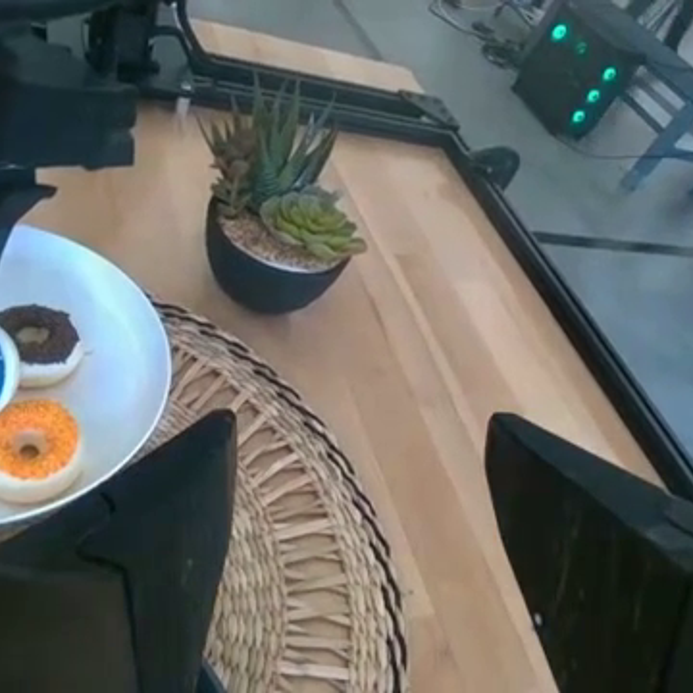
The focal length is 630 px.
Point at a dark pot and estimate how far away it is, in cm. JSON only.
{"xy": [272, 289], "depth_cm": 41.4}
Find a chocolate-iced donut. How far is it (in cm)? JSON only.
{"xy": [41, 328], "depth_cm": 33.7}
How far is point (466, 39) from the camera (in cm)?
398.4
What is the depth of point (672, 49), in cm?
317.7
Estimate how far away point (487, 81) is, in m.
3.61
